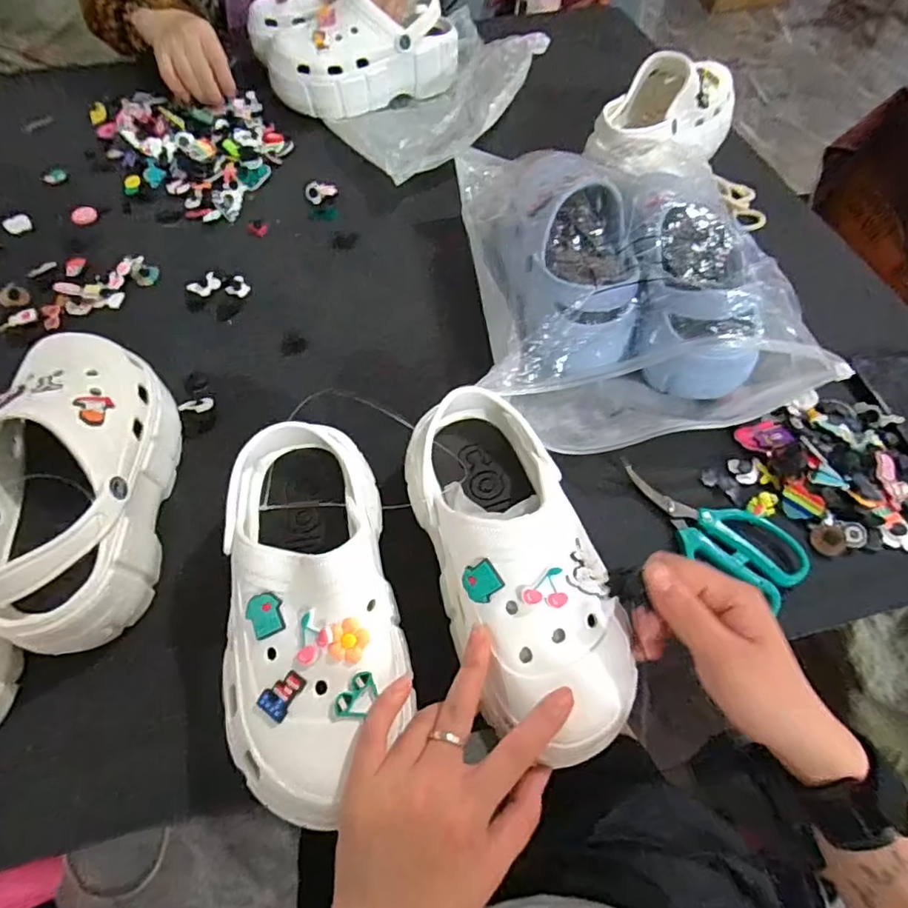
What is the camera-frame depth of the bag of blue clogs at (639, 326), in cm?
51.8
